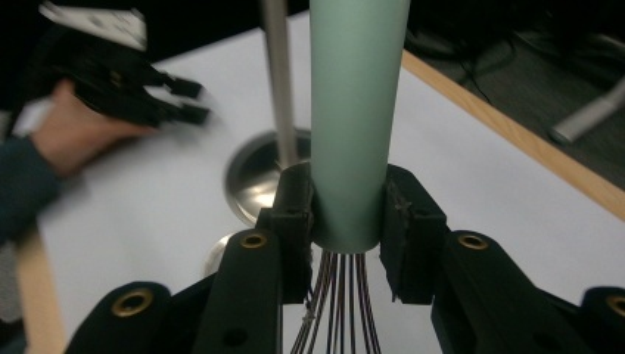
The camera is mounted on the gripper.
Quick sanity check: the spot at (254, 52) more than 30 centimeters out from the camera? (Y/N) Y
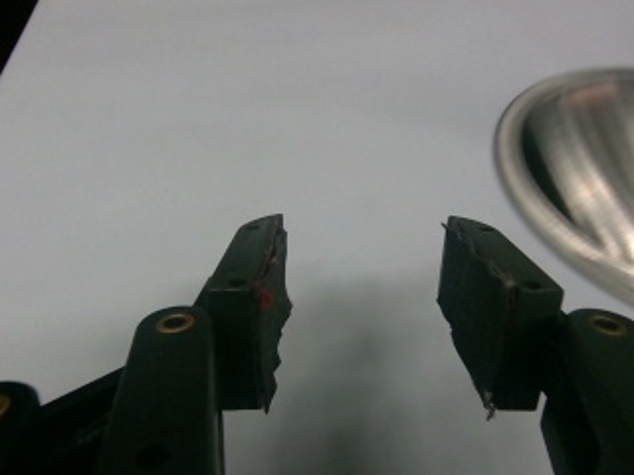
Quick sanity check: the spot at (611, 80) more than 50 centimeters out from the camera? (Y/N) N
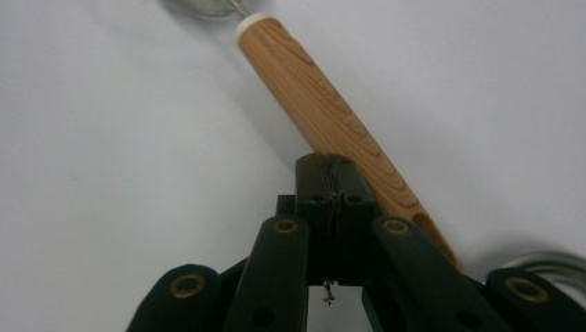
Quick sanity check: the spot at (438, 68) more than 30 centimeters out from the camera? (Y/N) N
